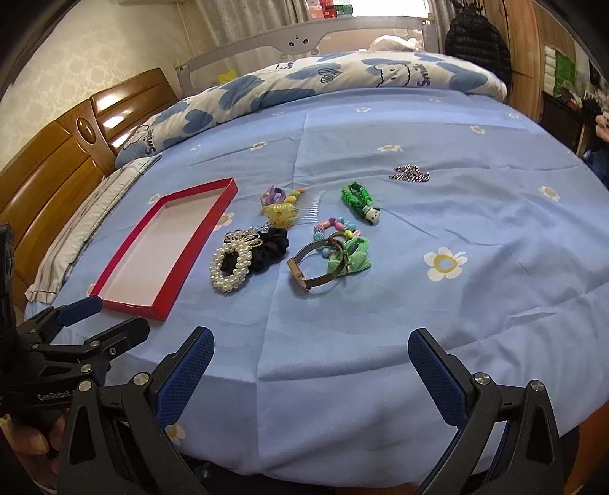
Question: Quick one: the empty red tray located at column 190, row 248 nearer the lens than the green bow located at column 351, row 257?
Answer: no

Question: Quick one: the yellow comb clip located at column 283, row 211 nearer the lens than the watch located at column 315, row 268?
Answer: no

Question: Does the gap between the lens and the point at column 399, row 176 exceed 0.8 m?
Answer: no

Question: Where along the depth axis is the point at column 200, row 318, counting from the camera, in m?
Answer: 0.232 m

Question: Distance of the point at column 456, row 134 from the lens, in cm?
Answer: 41.5 cm

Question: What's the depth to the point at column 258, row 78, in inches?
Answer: 31.0 in

